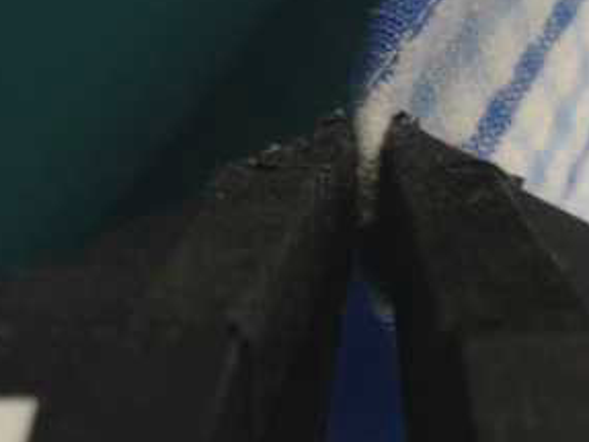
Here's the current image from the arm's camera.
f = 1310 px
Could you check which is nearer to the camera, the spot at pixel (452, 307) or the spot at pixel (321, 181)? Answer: Checking the spot at pixel (452, 307) against the spot at pixel (321, 181), the one with less depth is the spot at pixel (452, 307).
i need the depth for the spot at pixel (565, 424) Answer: The spot at pixel (565, 424) has a depth from the camera of 83mm.
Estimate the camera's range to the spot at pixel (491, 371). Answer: Relative to the camera, the spot at pixel (491, 371) sits at a depth of 90mm.
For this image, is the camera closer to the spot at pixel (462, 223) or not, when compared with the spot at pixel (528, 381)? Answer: no
